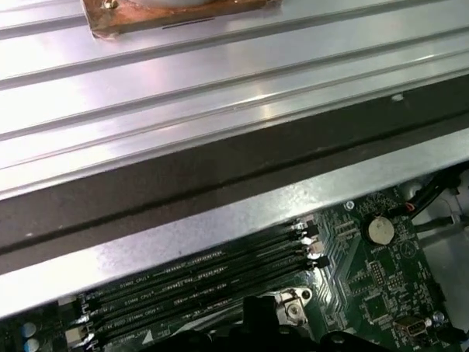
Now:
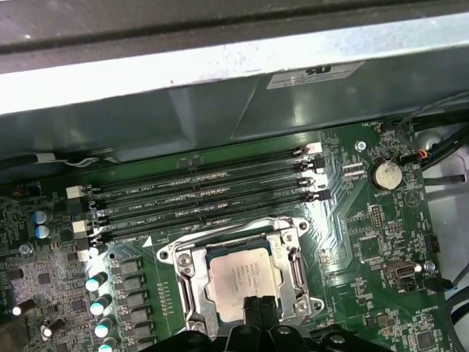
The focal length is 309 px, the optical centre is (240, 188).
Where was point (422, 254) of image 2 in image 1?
[428, 305]
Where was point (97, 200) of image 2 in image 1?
[90, 301]
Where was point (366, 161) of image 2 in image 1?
[357, 218]
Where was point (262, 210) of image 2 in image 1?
[263, 285]
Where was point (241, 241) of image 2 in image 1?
hidden
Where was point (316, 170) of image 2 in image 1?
[311, 237]
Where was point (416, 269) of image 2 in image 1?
[427, 323]
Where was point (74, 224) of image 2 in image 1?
[67, 333]
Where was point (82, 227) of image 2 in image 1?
[76, 335]
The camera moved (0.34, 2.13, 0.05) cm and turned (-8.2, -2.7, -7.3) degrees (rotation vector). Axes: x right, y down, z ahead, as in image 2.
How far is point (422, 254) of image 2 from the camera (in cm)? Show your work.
Same point in image 1: (428, 305)
Lens distortion: small
Corrected for the turn = (428, 305) rotated by (8.2, 2.7, 7.3) degrees = (425, 282)
Shift in y = 282 - 254 = 28 px
Pixels from centre = 282 - 188 = 94 px
Depth = (focal length * move down - pixels from centre * move ahead) / shift = (309 * 2.13 - 94 * 0.05) / 28 = (658.17 - 4.7) / 28 = 653.47 / 28 = 23.3 cm
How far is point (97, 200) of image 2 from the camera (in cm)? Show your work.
Same point in image 1: (90, 301)
Lens distortion: small
Corrected for the turn = (90, 301) rotated by (8.2, 2.7, 7.3) degrees = (103, 234)
Shift in y = 234 - 200 = 34 px
Pixels from centre = 234 - 188 = 46 px
Depth = (focal length * move down - pixels from centre * move ahead) / shift = (309 * 2.13 - 46 * 0.05) / 34 = (658.17 - 2.3) / 34 = 655.87 / 34 = 19.3 cm
